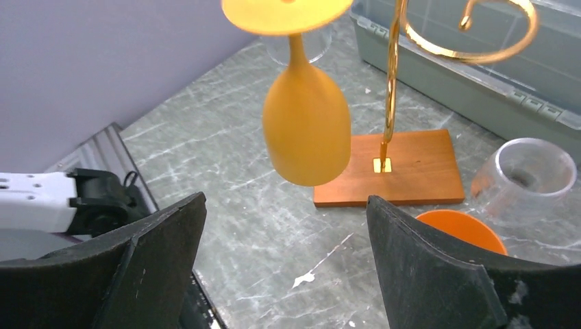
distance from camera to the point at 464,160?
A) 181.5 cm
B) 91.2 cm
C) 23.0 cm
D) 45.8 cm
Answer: D)
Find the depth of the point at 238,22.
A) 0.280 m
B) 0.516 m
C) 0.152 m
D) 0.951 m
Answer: C)
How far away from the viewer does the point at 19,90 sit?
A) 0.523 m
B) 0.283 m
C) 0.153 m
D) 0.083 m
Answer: A)
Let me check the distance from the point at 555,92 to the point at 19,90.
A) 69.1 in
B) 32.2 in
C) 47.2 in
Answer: B)
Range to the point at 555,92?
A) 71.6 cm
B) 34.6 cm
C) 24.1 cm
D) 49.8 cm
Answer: B)
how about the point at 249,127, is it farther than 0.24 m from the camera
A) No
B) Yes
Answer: B)
